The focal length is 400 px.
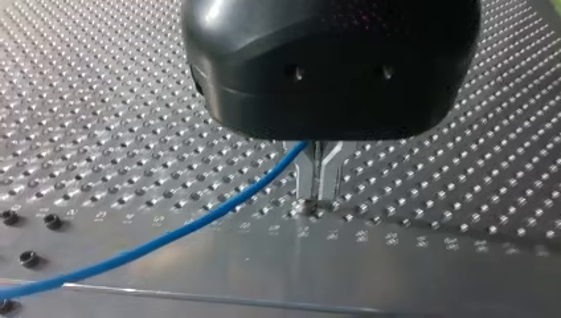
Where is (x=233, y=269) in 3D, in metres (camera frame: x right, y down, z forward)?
(-0.032, 0.061, 0.251)

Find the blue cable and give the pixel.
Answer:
(164, 239)

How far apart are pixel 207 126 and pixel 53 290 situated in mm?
174

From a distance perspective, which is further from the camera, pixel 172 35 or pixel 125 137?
pixel 172 35

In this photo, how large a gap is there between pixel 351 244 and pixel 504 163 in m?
0.163

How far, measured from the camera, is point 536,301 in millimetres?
243

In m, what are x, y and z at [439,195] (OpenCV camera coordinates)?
(0.118, 0.018, 0.307)

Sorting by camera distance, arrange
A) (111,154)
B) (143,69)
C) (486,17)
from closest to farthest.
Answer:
(111,154), (143,69), (486,17)

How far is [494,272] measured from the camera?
25.7 cm

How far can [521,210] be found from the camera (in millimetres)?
296

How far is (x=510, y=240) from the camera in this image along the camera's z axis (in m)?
0.275

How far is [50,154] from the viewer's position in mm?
320

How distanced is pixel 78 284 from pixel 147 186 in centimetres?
8.4

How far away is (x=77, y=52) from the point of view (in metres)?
0.440

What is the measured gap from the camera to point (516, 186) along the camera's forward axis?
1.029 feet

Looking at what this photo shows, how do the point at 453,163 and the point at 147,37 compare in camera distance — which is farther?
the point at 147,37

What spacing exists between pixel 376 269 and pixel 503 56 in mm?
352

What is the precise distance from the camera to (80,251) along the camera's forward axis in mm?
257
